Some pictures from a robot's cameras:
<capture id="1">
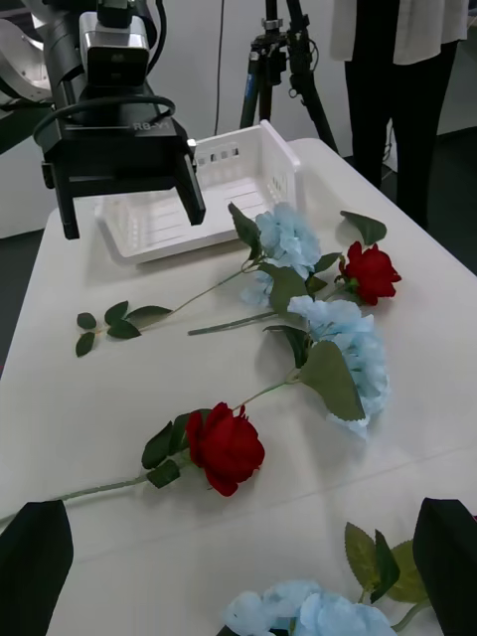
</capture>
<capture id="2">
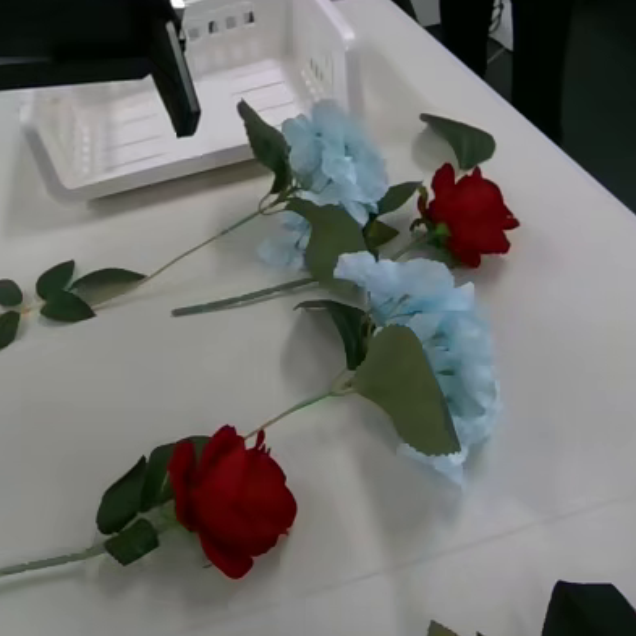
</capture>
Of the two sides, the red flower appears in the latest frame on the right.
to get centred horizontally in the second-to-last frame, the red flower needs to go left.
